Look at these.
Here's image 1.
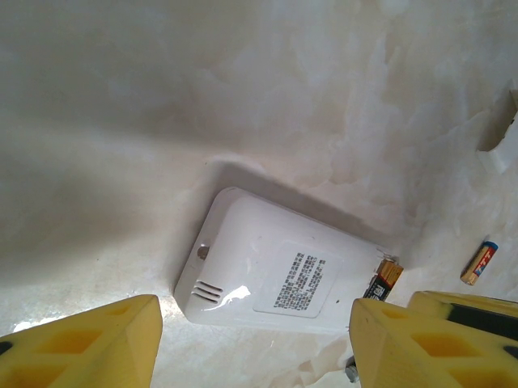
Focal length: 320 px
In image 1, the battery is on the right.
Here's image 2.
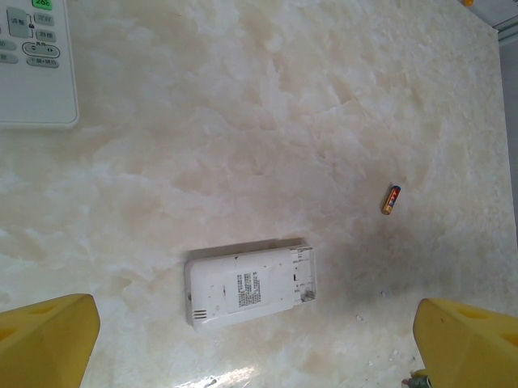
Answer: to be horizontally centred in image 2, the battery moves left.
